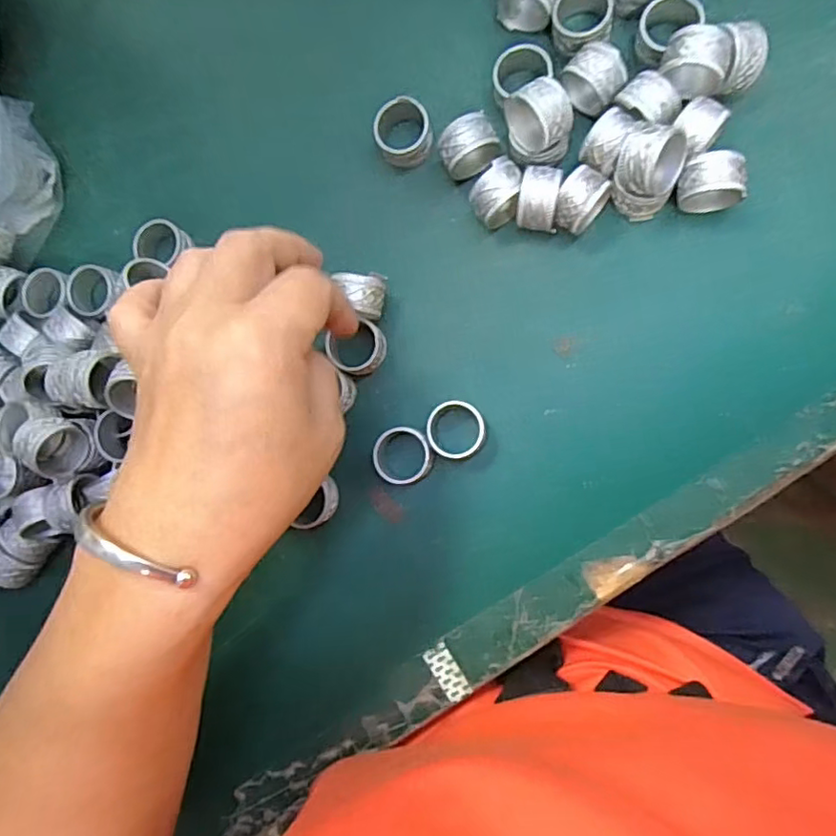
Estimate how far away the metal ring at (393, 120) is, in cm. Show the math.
Edges: (402, 95), (402, 169)
True span ≈ 3.7 cm
Span in pixels = 169 − 95 = 74 px
Focal length ≈ 590 px
Distance = focal length × true span ÷ span in pixels = 590 × 3.7 ÷ 74 = 29.5 cm
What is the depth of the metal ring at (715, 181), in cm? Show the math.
Edges: (677, 183), (747, 182)
True span ≈ 3.1 cm
Span in pixels = √((747 − 677)² + (183 − 182)²) = 70 px
Distance = focal length × true span ÷ span in pixels = 590 × 3.1 ÷ 70 = 26.1 cm
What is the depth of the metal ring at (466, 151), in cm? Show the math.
Edges: (441, 160), (497, 132)
True span ≈ 3.0 cm
Span in pixels = √((497 − 441)² + (160 − 132)²) = 63 px
Distance = focal length × true span ÷ span in pixels = 590 × 3.0 ÷ 63 = 28.1 cm
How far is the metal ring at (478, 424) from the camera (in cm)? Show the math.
Edges: (425, 430), (487, 430)
True span ≈ 3.0 cm
Span in pixels = 487 − 425 = 62 px
Distance = focal length × true span ÷ span in pixels = 590 × 3.0 ÷ 62 = 28.5 cm
